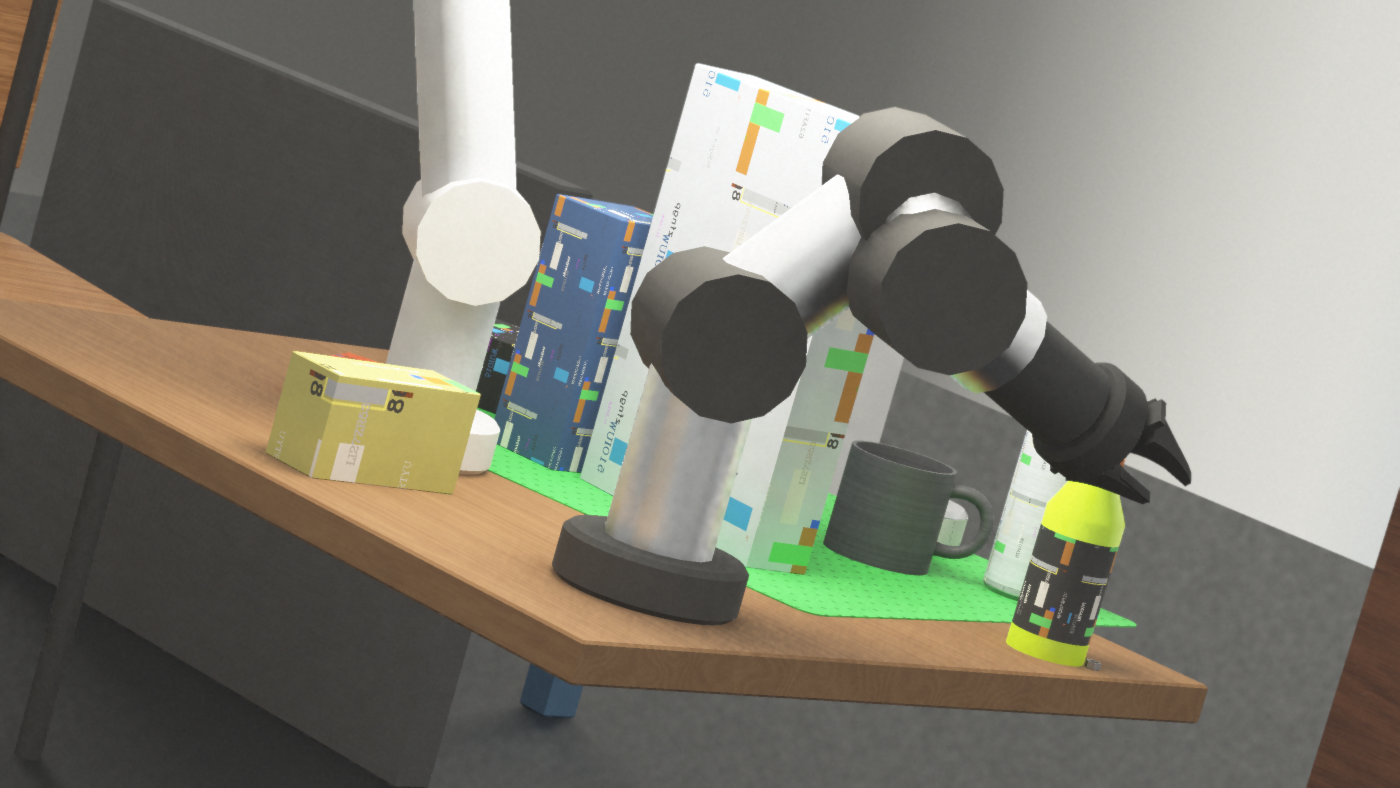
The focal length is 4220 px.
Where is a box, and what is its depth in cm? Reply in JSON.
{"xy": [570, 330], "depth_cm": 307.3}
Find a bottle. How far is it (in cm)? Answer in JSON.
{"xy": [1068, 574], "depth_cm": 288.4}
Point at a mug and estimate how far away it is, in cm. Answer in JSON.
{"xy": [899, 510], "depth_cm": 304.8}
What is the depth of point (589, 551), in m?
2.679
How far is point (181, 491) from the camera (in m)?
4.856
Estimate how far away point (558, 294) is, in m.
3.085
